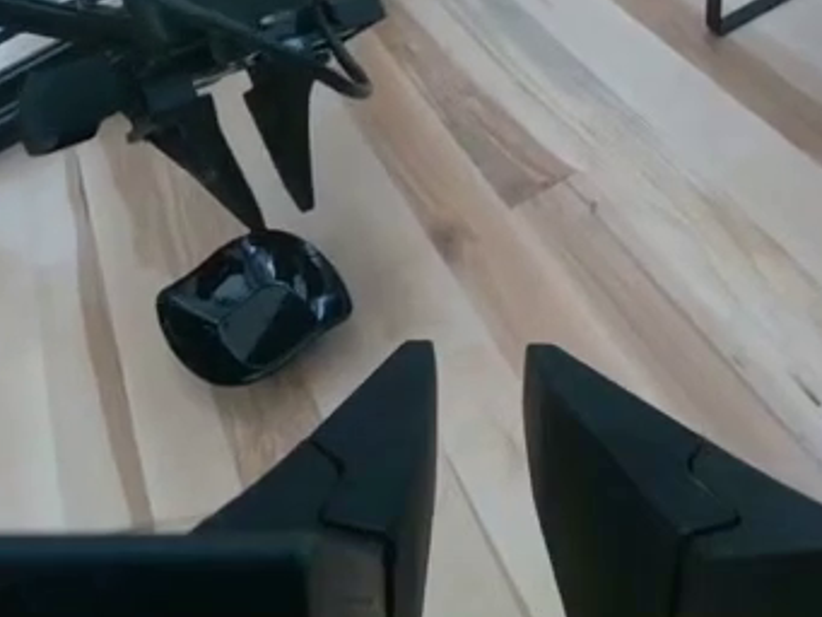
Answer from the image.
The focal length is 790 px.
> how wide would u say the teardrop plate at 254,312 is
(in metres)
0.08 metres
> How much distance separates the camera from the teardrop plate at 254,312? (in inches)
15 inches
